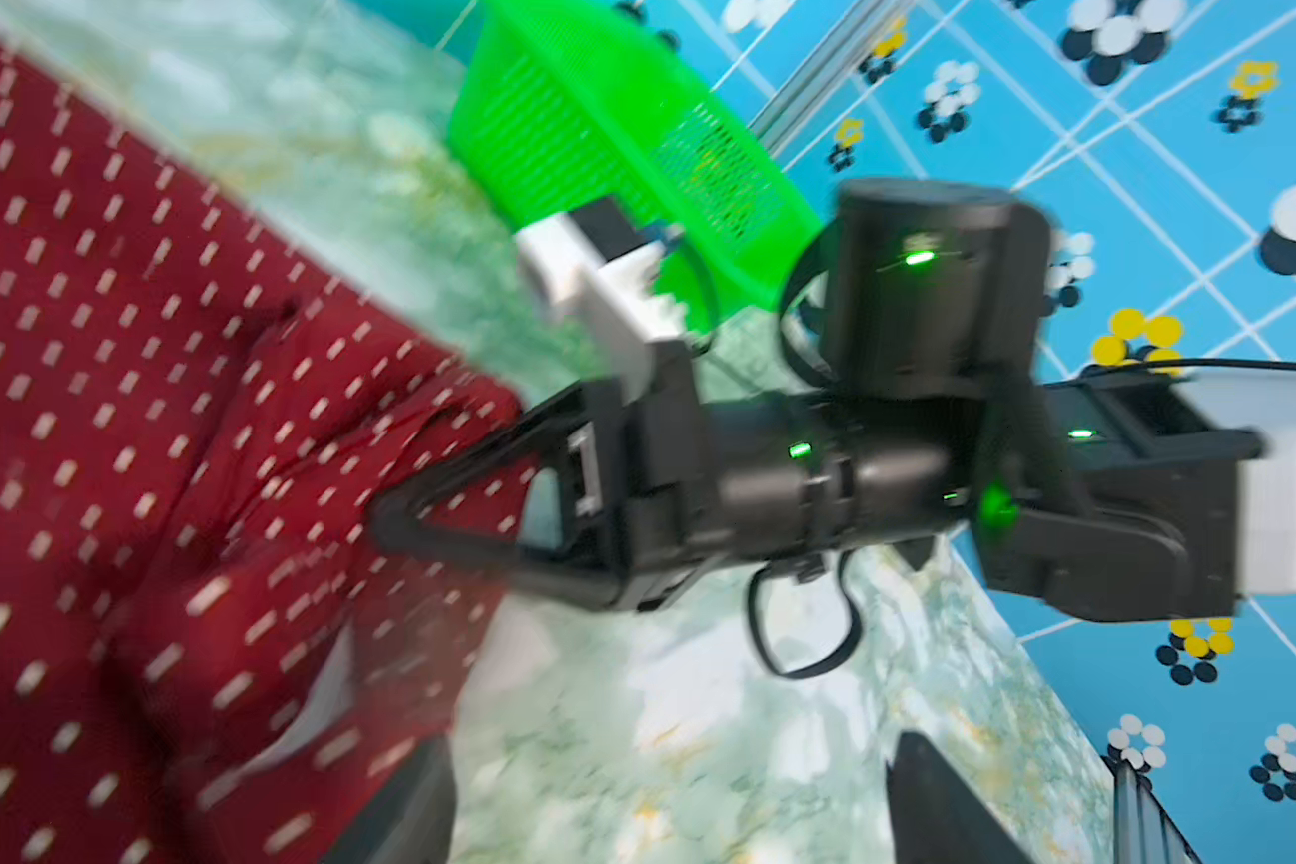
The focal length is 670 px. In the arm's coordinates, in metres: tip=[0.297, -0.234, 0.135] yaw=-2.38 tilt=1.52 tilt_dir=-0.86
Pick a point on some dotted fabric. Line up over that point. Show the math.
Dotted fabric: pixel (45, 420)
Where the gripper would land: below the picture
Error right in the picture: about -0.124 m
Error up in the picture: about 0.097 m
Picture right, in the arm's axes = (cos(yaw), sin(yaw)) = (cos(-2.38), sin(-2.38)) = (-0.724, -0.690)
Picture up, in the arm's axes = (-sin(yaw), cos(yaw)) = (0.690, -0.724)
Move = error right * picture right + error up * picture up = -0.124 * (-0.724, -0.690) + 0.097 * (0.690, -0.724) = (0.157, 0.015) m
New position = tip + move = (0.297, -0.234) + (0.157, 0.015) = (0.454, -0.219) m
Distance to move = sqrt(0.157^2 + 0.015^2) = 0.158 m
Lined up already (within 0.02 m)? 0.158 >= 0.02, so no
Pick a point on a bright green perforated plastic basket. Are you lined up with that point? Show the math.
Bright green perforated plastic basket: pixel (584, 112)
Where the gripper would land: below the picture
Error right in the picture: about -0.047 m
Error up in the picture: about 0.353 m
Picture right, in the arm's axes = (cos(yaw), sin(yaw)) = (cos(-2.38), sin(-2.38)) = (-0.724, -0.690)
Picture up, in the arm's axes = (-sin(yaw), cos(yaw)) = (0.690, -0.724)
Move = error right * picture right + error up * picture up = -0.047 * (-0.724, -0.690) + 0.353 * (0.690, -0.724) = (0.278, -0.223) m
New position = tip + move = (0.297, -0.234) + (0.278, -0.223) = (0.575, -0.457) m
Distance to move = sqrt(0.278^2 + (-0.223)^2) = 0.356 m
Lined up (within 0.02 m)? 0.356 >= 0.02, so no
